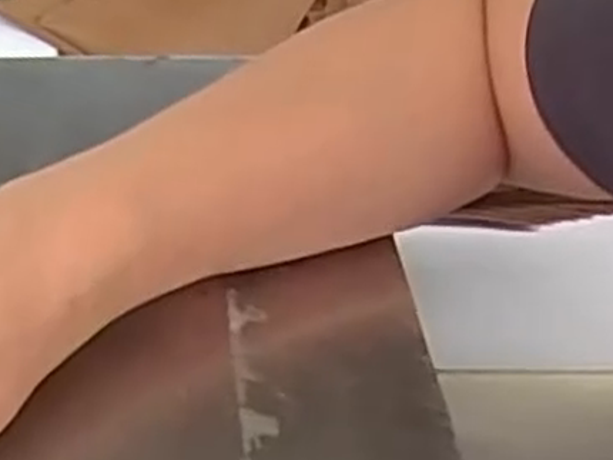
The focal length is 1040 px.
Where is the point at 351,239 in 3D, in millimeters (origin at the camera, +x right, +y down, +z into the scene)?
(15, 3, 359)

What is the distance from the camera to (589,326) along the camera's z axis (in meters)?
0.525

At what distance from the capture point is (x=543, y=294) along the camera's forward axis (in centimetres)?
53.2

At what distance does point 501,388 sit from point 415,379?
0.181 m

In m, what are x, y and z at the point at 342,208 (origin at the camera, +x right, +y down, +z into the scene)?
(0.011, -0.007, 0.348)

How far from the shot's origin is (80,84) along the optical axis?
42.4cm

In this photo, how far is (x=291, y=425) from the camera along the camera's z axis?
1.038 ft

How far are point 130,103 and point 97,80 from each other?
19 mm

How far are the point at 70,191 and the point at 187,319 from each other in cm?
6.2

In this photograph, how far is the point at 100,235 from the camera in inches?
11.66

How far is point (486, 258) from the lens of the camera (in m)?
0.535

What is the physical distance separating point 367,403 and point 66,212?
108mm

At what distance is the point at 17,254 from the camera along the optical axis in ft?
0.920

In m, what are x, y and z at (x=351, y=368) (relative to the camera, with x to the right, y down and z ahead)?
(0.013, 0.042, 0.335)

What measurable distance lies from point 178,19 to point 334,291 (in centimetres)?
36.1

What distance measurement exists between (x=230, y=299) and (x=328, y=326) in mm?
33

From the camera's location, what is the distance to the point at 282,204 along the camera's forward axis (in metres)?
0.333

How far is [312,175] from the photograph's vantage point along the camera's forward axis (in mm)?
336
